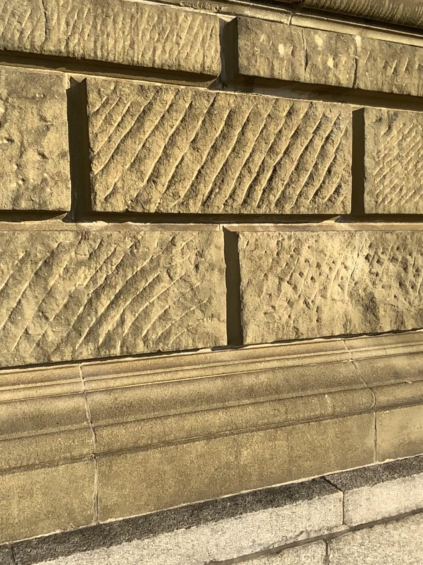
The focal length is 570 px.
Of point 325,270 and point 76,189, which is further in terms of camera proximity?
point 325,270

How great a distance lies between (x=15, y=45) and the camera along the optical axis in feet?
5.90

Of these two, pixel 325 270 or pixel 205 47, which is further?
pixel 325 270

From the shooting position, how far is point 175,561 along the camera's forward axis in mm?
1835

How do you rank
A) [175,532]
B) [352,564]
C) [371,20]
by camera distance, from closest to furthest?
[175,532] < [352,564] < [371,20]

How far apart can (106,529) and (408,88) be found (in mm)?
2123

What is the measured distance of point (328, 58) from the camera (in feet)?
7.49

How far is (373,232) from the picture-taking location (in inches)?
97.8

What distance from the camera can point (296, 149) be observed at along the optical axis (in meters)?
2.25

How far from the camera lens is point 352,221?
245 centimetres

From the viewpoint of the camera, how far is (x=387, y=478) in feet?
7.33

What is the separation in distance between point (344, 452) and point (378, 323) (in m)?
0.59

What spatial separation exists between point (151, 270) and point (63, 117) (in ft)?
1.93

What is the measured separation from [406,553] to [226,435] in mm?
920

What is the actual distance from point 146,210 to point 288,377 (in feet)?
2.89

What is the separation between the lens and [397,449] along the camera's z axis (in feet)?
7.96

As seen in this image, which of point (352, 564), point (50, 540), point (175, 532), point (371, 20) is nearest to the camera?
point (50, 540)

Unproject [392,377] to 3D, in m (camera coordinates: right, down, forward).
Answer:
(0.79, 0.41, 2.48)

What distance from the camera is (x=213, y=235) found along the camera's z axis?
2117 mm

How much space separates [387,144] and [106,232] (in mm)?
1291

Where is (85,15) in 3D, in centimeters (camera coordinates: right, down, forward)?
(-42, -89, 189)

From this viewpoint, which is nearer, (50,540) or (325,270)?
(50,540)

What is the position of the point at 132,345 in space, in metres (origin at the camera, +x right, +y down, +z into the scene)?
(-0.28, 0.22, 2.01)
